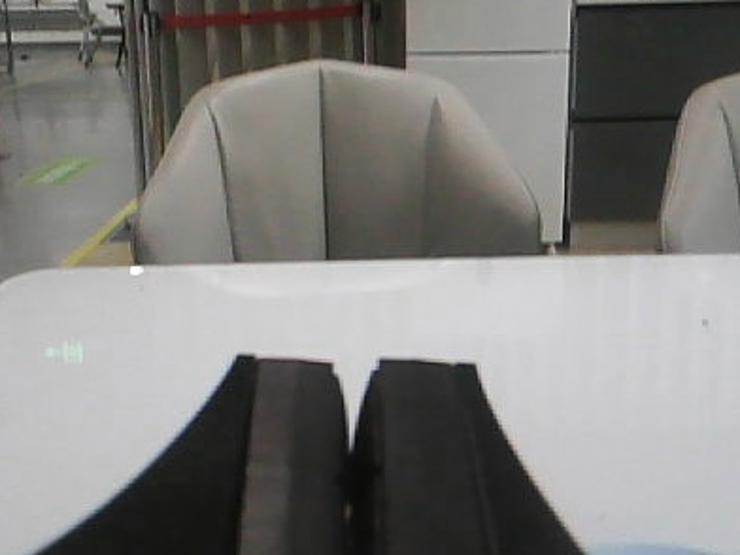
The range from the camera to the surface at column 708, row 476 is 53 centimetres.
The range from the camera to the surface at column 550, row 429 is 59 centimetres.
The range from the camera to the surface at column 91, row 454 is 57 centimetres.
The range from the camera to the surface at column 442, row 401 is 11 centimetres.
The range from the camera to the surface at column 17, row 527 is 50 centimetres.
